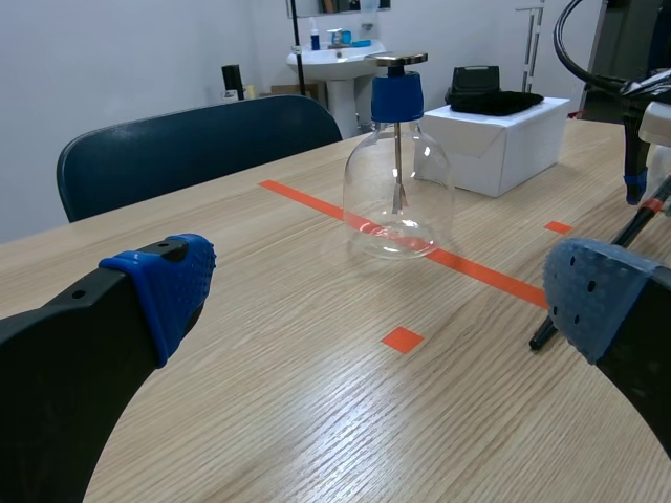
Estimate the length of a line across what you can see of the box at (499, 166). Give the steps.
Real size ≈ 8.0 cm
Edges: (495, 118), (502, 194)
Size in pixels = √((502 − 495)² + (194 − 118)²) = 76 px
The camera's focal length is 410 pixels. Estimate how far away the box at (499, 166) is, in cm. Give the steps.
Depth = focal length × real size / size in pixels = 410 × 8.0 / 76 = 43.2 cm
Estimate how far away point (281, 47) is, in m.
2.499
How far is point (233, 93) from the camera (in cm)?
180.9
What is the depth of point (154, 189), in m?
0.552
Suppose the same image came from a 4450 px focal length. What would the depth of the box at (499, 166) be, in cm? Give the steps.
Depth = focal length × real size / size in pixels = 4450 × 8.0 / 76 = 468.4 cm
